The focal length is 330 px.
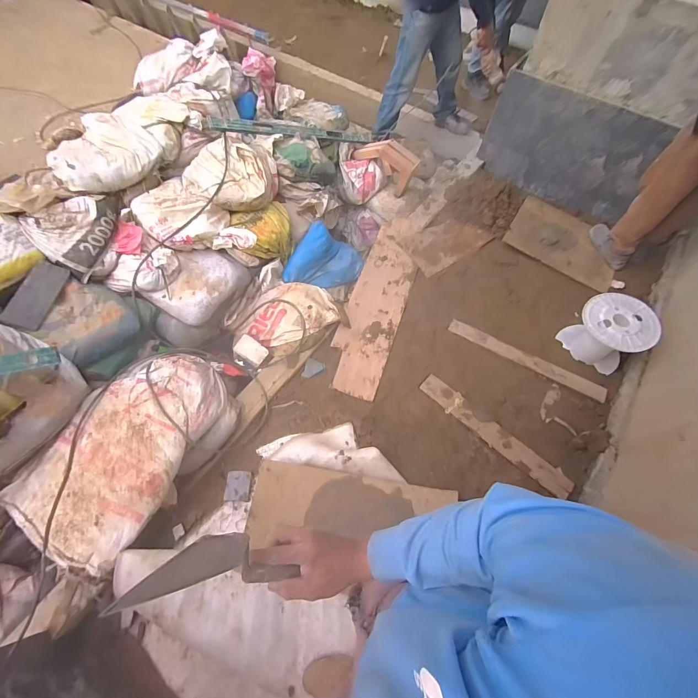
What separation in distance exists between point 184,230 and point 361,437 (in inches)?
49.17

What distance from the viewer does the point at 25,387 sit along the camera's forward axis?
3.633 feet

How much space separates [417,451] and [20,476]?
1530 mm

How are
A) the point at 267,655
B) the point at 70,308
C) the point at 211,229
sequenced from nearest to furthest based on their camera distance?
1. the point at 267,655
2. the point at 70,308
3. the point at 211,229

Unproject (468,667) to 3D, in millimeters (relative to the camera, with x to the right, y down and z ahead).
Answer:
(69, 185, 192)

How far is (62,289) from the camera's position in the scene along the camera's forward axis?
4.412 ft

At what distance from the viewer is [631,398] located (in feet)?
5.135

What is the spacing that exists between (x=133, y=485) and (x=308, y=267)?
50.17 inches

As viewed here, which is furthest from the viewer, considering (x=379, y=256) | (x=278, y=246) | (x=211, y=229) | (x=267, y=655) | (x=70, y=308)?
(x=379, y=256)

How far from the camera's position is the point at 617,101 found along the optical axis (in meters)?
1.946

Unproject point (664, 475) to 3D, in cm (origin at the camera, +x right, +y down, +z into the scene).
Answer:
(111.3, 44.7, 117.0)

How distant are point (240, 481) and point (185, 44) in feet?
7.542

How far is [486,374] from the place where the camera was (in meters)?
1.658

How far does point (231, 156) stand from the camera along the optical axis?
1.649 meters

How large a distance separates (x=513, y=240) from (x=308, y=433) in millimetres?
1724

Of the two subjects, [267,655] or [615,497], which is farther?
[615,497]

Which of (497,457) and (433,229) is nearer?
(497,457)

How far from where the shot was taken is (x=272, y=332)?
1687mm

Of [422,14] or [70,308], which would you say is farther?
[422,14]

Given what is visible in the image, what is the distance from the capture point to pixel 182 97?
166.4 centimetres

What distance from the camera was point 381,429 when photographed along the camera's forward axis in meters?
1.532

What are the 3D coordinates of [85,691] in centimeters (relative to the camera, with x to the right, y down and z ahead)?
(-86.5, 112.6, 108.9)

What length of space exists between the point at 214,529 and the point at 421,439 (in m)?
0.941
